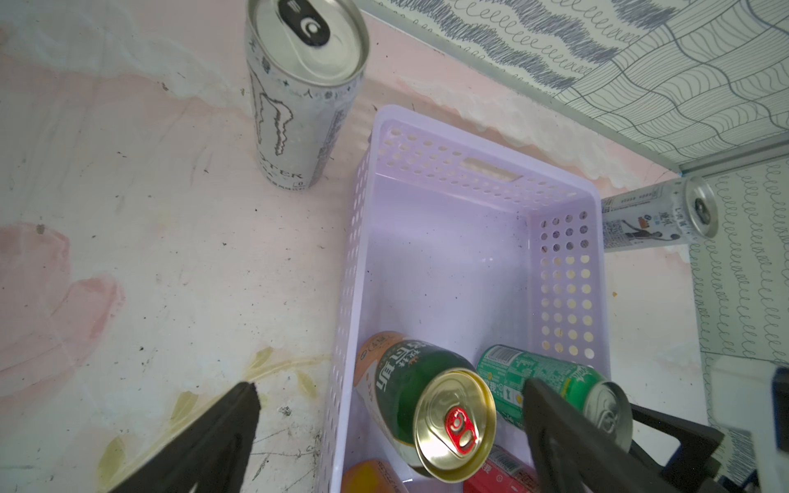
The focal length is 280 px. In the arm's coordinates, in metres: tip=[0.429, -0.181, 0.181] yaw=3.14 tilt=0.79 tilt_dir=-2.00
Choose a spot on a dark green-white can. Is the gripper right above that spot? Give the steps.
Dark green-white can: at (508, 365)
Spot straight below the gripper: (318, 344)
Offset right in the picture ≈ 0.171 m
Offset up in the picture ≈ -0.022 m
Picture right, in the arm's axes = (cos(yaw), sin(yaw)) = (cos(3.14), sin(3.14)) = (-1.000, 0.002)
Picture up, in the arm's axes = (-sin(yaw), cos(yaw)) = (-0.002, -1.000)
Move = offset right × picture right + offset up × picture up = 0.171 × (-1.000, 0.002) + (-0.022) × (-0.002, -1.000) = (-0.171, 0.022) m
Goal = tip + move = (0.429, -0.181) + (-0.171, 0.022) = (0.258, -0.159) m
Length of the move = √((-0.171)² + 0.022²) = 0.172 m
Lined up (within 0.02 m)? 0.172 ≥ 0.02, so no
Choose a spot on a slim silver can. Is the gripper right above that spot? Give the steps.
Slim silver can: at (661, 214)
Spot straight below the gripper: (318, 344)
Offset right in the picture ≈ 0.278 m
Offset up in the picture ≈ 0.103 m
Picture right, in the arm's axes = (cos(yaw), sin(yaw)) = (cos(3.14), sin(3.14)) = (-1.000, 0.002)
Picture up, in the arm's axes = (-sin(yaw), cos(yaw)) = (-0.002, -1.000)
Move = offset right × picture right + offset up × picture up = 0.278 × (-1.000, 0.002) + 0.103 × (-0.002, -1.000) = (-0.278, -0.102) m
Goal = tip + move = (0.429, -0.181) + (-0.278, -0.102) = (0.151, -0.283) m
Length of the move = √((-0.278)² + (-0.102)²) = 0.296 m
Lined up (within 0.02 m)? 0.296 ≥ 0.02, so no
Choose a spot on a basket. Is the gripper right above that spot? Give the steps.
Basket: at (475, 255)
Spot straight below the gripper: (318, 344)
Offset right in the picture ≈ 0.173 m
Offset up in the picture ≈ 0.084 m
Picture right, in the arm's axes = (cos(yaw), sin(yaw)) = (cos(3.14), sin(3.14)) = (-1.000, 0.002)
Picture up, in the arm's axes = (-sin(yaw), cos(yaw)) = (-0.002, -1.000)
Move = offset right × picture right + offset up × picture up = 0.173 × (-1.000, 0.002) + 0.084 × (-0.002, -1.000) = (-0.173, -0.084) m
Goal = tip + move = (0.429, -0.181) + (-0.173, -0.084) = (0.256, -0.265) m
Length of the move = √((-0.173)² + (-0.084)²) = 0.192 m
Lined up (within 0.02 m)? 0.192 ≥ 0.02, so no
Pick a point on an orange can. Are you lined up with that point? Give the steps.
Orange can: at (371, 476)
Spot straight below the gripper: (318, 344)
Offset right in the picture ≈ 0.041 m
Offset up in the picture ≈ -0.089 m
Picture right, in the arm's axes = (cos(yaw), sin(yaw)) = (cos(3.14), sin(3.14)) = (-1.000, 0.002)
Picture up, in the arm's axes = (-sin(yaw), cos(yaw)) = (-0.002, -1.000)
Move = offset right × picture right + offset up × picture up = 0.041 × (-1.000, 0.002) + (-0.089) × (-0.002, -1.000) = (-0.041, 0.089) m
Goal = tip + move = (0.429, -0.181) + (-0.041, 0.089) = (0.388, -0.092) m
Length of the move = √((-0.041)² + 0.089²) = 0.098 m
Lined up (within 0.02 m)? 0.098 ≥ 0.02, so no
